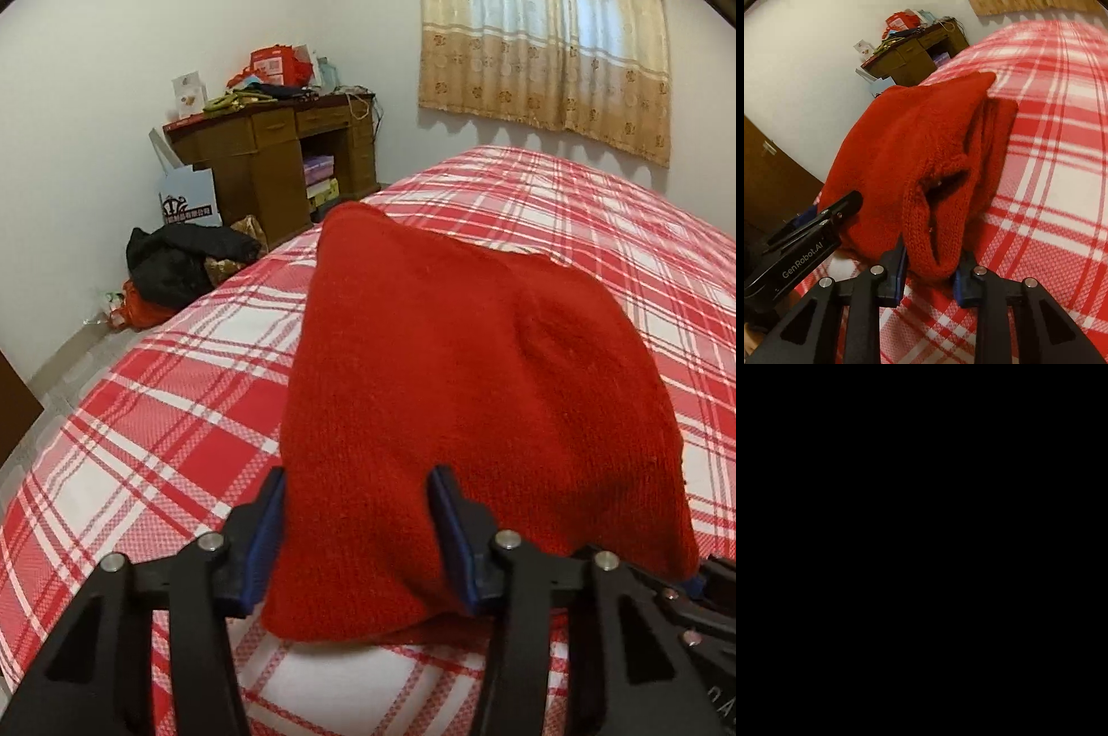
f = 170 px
The distance between the lens and the sweater seen at (911,140) is 14 centimetres.
Of the spot at (957,52) and the spot at (946,294), the more remote from the camera is the spot at (957,52).
distance from the sweater seen at (911,140) to the spot at (788,274) is roughly 14 centimetres
From the lens, the spot at (788,274) is about 7 centimetres away.
From the spot at (976,89) to the spot at (999,248) it is 14 centimetres.
The spot at (976,89) has a depth from the camera of 14 centimetres.
Of the spot at (802,234) and the spot at (975,285), the shallower in depth is the spot at (975,285).
